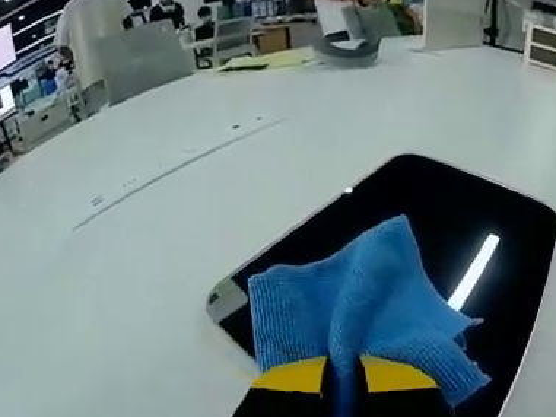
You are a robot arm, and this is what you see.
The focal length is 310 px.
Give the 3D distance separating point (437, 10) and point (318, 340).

Close to 115.8 cm.

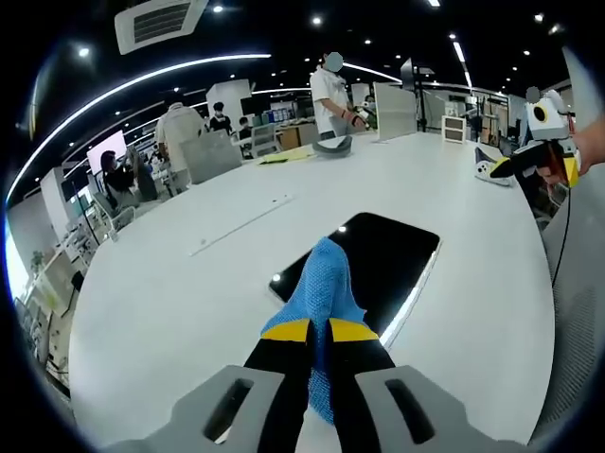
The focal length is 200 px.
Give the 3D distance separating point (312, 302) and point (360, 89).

Close to 709.9 cm.

